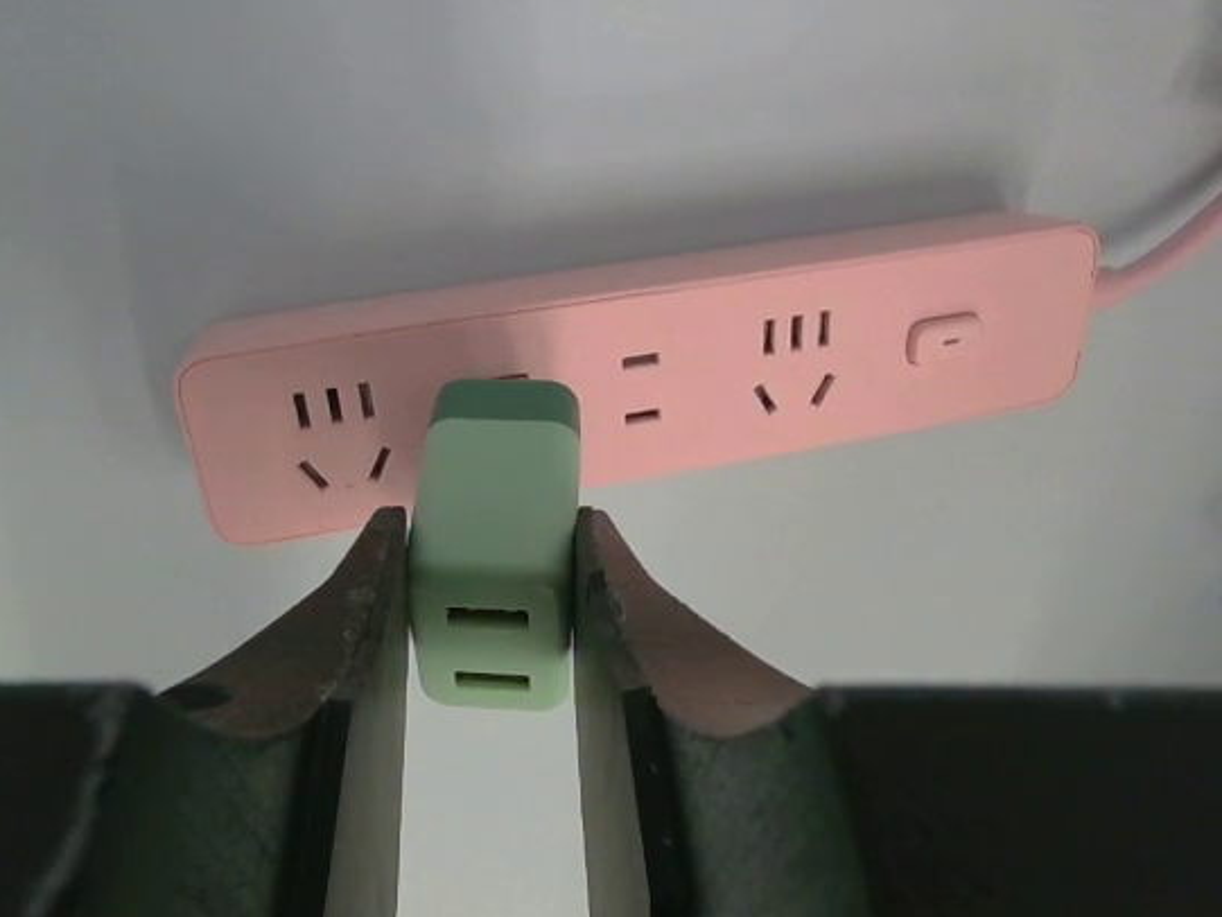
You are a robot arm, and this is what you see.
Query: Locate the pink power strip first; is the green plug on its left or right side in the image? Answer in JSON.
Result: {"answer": "left"}
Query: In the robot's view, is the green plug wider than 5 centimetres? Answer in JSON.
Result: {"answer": false}
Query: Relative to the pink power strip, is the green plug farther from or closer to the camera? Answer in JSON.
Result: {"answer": "closer"}
